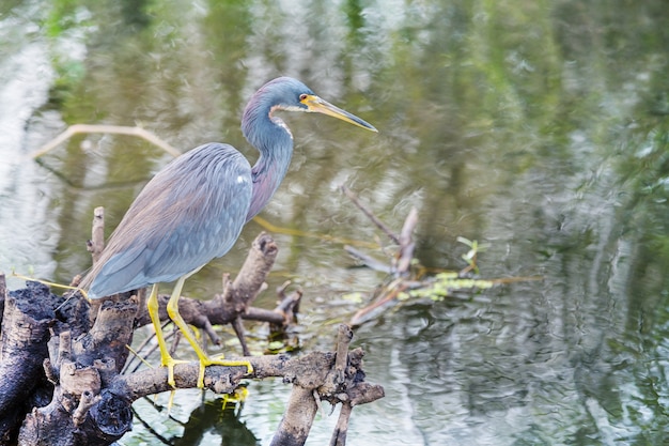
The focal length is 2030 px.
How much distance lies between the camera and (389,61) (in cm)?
1839

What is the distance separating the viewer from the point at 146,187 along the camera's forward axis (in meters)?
8.59

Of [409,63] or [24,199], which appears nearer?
[24,199]

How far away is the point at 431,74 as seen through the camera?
18.0m

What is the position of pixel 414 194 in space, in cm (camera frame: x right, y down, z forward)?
(56, -20, 1436)

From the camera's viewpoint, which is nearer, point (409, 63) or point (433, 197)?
point (433, 197)

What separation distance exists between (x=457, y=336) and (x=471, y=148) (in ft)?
15.2

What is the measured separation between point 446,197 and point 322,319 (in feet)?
9.80

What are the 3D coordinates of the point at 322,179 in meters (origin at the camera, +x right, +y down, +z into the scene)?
(-0.09, -0.32, 14.64)

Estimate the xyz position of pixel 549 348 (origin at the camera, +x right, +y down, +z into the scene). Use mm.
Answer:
(1165, 676, 10969)

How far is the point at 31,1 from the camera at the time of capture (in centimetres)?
1998

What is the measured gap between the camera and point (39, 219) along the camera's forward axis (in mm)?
13156

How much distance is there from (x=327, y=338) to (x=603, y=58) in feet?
26.8

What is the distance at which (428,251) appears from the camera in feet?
42.8

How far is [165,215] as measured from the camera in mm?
8289

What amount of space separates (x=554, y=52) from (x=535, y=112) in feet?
7.02

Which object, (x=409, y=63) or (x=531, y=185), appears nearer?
(x=531, y=185)

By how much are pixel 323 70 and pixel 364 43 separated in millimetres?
1323

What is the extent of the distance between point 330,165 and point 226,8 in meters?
5.24

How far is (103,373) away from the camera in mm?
7707

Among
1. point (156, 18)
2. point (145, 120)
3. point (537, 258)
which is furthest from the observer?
point (156, 18)

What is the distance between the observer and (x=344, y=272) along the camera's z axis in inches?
494

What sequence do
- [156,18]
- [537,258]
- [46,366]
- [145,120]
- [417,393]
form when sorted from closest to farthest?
1. [46,366]
2. [417,393]
3. [537,258]
4. [145,120]
5. [156,18]
